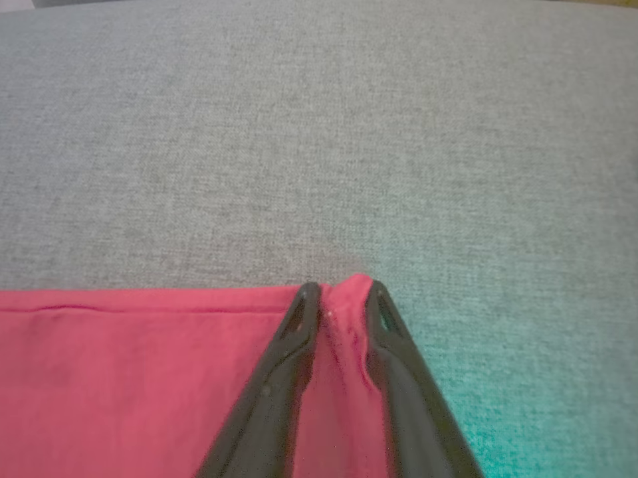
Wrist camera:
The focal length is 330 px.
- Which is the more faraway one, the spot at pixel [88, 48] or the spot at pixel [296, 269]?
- The spot at pixel [88, 48]
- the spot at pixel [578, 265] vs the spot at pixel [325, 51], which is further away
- The spot at pixel [325, 51]
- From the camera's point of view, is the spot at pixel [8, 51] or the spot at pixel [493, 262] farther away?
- The spot at pixel [8, 51]
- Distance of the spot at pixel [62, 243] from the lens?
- About 11.7 cm
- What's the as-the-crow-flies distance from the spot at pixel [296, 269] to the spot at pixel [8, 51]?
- About 19.8 cm
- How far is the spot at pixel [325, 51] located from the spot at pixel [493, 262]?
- About 11.7 cm
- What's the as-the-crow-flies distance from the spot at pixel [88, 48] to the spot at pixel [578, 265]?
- About 23.1 cm
